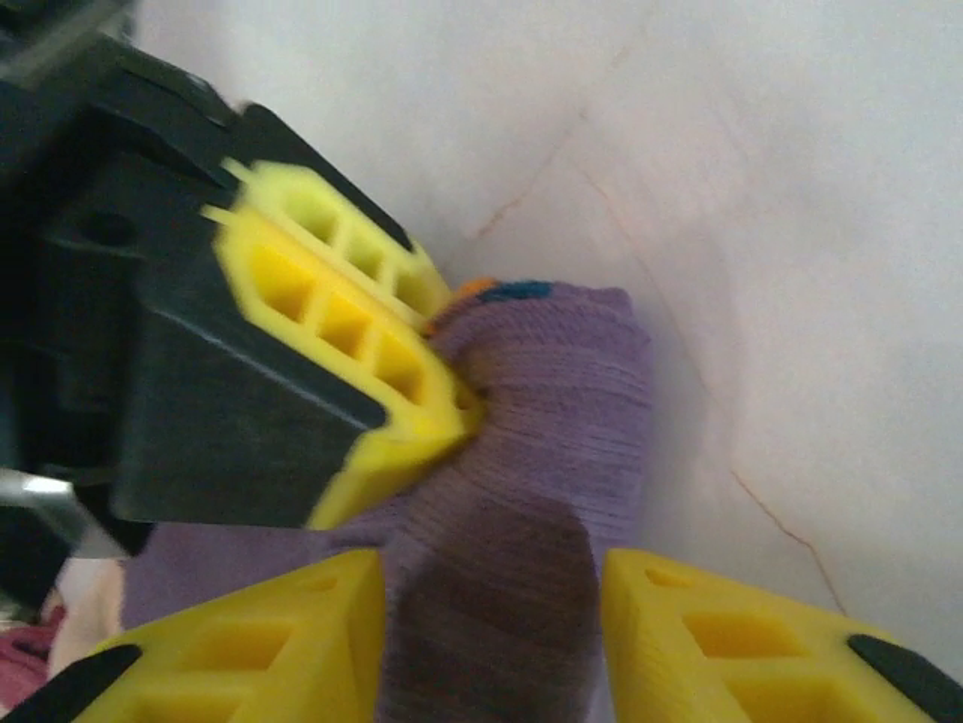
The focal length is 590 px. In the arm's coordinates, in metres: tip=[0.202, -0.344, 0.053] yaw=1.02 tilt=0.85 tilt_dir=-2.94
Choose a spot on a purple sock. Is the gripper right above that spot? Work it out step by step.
Purple sock: pixel (527, 452)
Spot straight below the gripper: (492, 581)
Gap right in the picture ≈ 0.005 m
Gap up in the picture ≈ 0.020 m
Picture right, in the arm's axes = (cos(yaw), sin(yaw)) = (cos(1.02), sin(1.02)) = (0.523, 0.852)
Picture up, in the arm's axes = (-sin(yaw), cos(yaw)) = (-0.852, 0.523)
Move = gap right × picture right + gap up × picture up = 0.005 × (0.523, 0.852) + 0.020 × (-0.852, 0.523) = (-0.014, 0.015) m
Target = tip + move = (0.202, -0.344) + (-0.014, 0.015) = (0.188, -0.329) m
Length of the move = √((-0.014)² + 0.015²) = 0.021 m
Lined up (within 0.02 m)? 0.021 ≥ 0.02, so no
